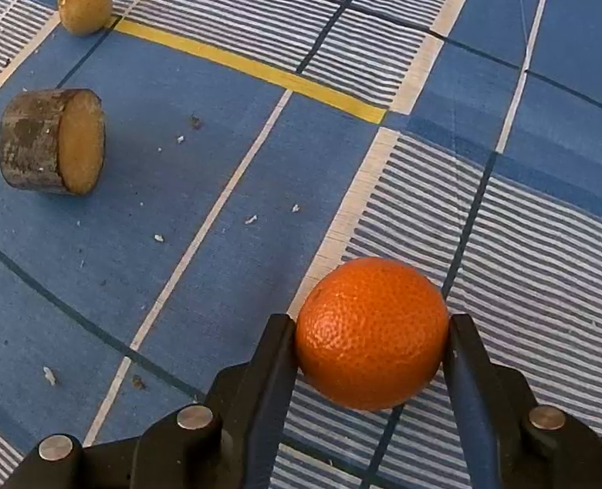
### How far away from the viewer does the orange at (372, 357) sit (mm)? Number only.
103

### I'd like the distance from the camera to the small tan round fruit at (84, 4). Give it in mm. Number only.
170

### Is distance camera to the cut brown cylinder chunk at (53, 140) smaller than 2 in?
No.

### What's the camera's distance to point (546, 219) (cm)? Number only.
14.2

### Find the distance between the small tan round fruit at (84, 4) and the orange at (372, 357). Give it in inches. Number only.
7.1

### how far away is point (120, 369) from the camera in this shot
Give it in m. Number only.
0.134

